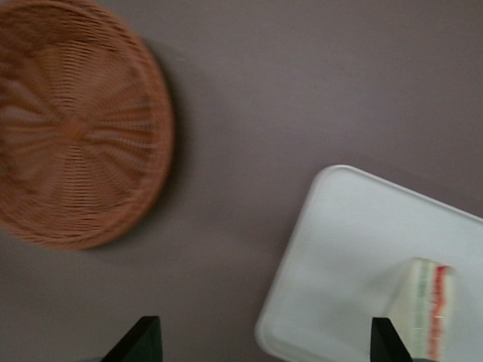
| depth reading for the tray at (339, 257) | 17.8 in. |
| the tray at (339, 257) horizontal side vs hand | Right. |
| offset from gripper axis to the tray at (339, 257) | Right by 2.7 in, then down by 2.4 in. |
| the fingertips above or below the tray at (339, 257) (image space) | Below. |
